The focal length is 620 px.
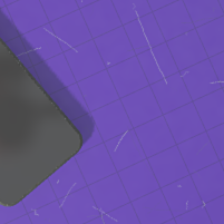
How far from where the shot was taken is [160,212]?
1.401ft

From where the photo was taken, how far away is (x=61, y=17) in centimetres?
40.7

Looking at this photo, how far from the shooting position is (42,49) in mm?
407

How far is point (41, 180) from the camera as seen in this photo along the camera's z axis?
1.327 feet

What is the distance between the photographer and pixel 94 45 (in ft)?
1.352

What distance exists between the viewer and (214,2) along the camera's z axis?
423mm

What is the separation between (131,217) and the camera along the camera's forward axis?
1.391ft
